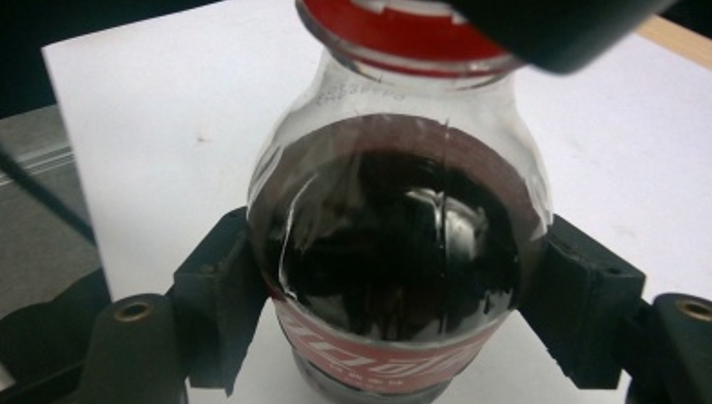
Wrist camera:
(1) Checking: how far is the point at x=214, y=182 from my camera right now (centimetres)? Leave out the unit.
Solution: 26.4
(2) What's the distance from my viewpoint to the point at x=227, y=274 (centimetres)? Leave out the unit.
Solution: 7.5
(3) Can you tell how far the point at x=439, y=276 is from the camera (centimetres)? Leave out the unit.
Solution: 7.2
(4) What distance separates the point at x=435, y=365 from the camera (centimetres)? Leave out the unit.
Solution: 8.2
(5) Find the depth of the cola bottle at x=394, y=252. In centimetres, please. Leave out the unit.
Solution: 7.1
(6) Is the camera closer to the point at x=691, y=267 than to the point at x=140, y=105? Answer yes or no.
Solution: yes
